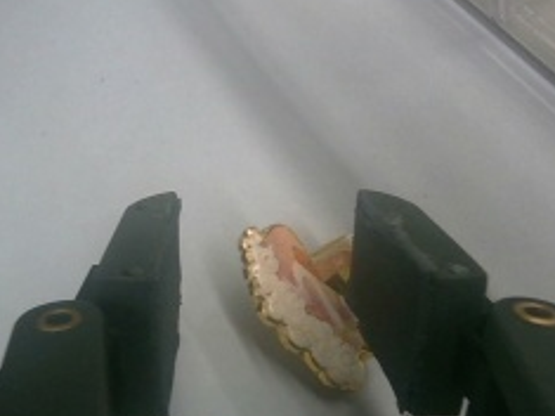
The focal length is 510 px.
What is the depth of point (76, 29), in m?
0.159
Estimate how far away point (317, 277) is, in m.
0.101
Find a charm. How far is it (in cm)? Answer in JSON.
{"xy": [296, 280], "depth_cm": 10.5}
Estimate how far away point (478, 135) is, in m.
0.132
